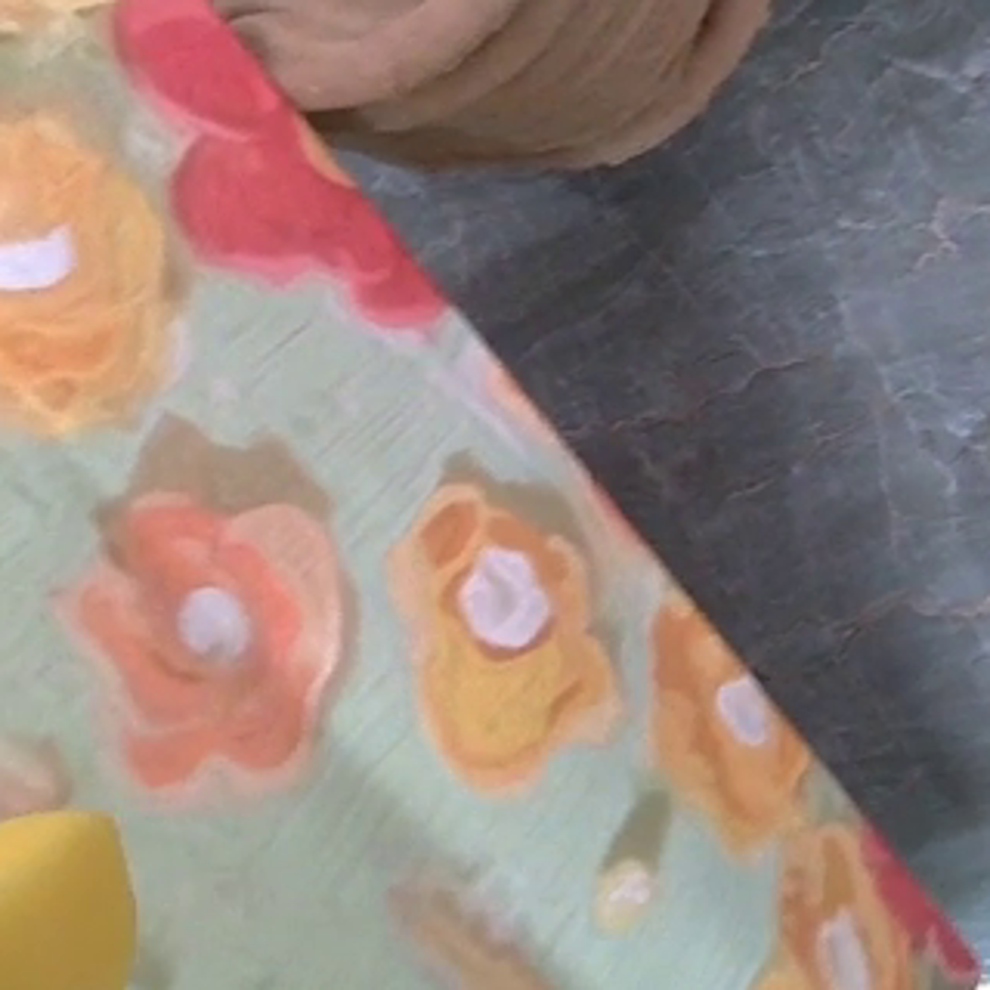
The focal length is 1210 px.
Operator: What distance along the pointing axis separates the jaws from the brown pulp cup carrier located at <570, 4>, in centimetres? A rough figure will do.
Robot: roughly 8 cm
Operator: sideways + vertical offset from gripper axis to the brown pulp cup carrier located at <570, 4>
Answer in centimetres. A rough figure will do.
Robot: left by 1 cm and up by 5 cm
